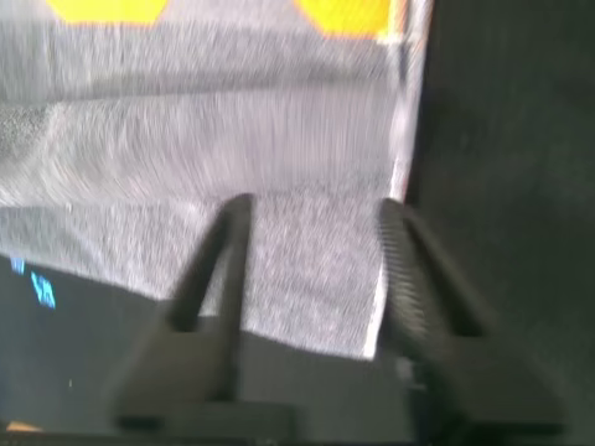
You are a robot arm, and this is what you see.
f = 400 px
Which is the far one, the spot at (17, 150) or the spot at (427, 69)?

the spot at (17, 150)

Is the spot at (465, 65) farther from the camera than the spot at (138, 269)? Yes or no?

no

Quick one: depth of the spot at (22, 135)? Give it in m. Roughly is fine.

roughly 0.26 metres

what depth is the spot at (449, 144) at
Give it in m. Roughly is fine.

roughly 0.19 metres

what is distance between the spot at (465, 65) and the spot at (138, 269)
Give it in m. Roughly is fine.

roughly 0.22 metres

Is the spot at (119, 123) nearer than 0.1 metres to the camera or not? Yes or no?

no

